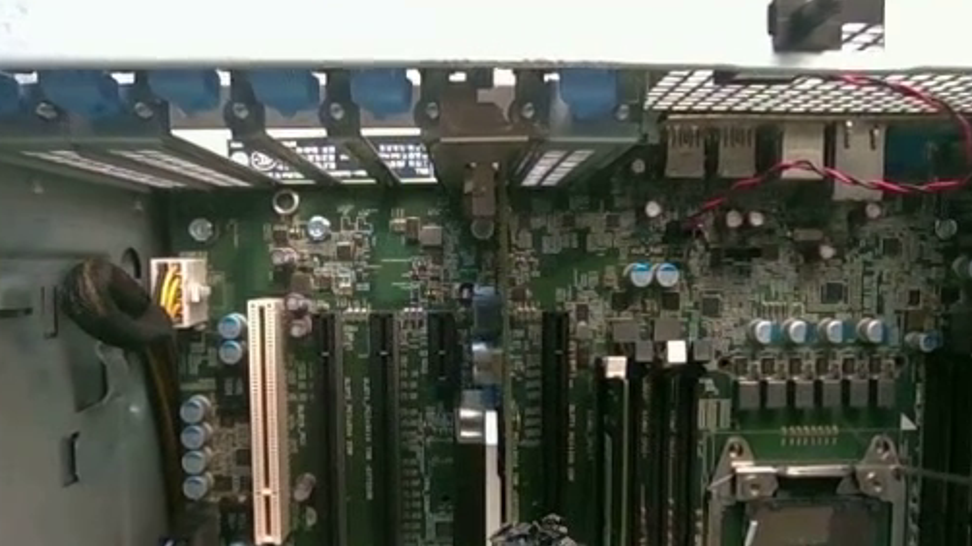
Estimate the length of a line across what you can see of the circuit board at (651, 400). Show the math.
Real size ≈ 26.5 cm
Edge pixels: (205, 399), (921, 402)
Size in pixels = √((921 - 205)² + (402 - 399)²) = 716 px
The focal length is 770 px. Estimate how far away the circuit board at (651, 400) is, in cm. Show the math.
Distance = focal length · real size / size in pixels = 770 · 26.5 / 716 = 28.5 cm
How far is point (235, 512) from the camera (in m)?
0.274
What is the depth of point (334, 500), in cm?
27.3
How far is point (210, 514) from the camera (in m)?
0.273
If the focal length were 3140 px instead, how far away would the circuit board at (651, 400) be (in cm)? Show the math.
Distance = focal length · real size / size in pixels = 3140 · 26.5 / 716 = 116.2 cm
